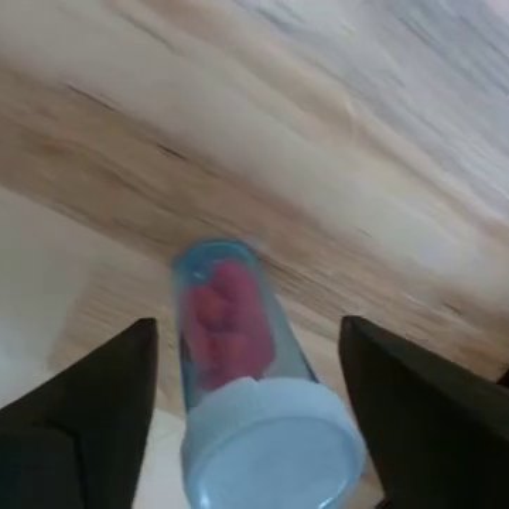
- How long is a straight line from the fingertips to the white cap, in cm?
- The distance separating the white cap from the fingertips is 4.2 cm.
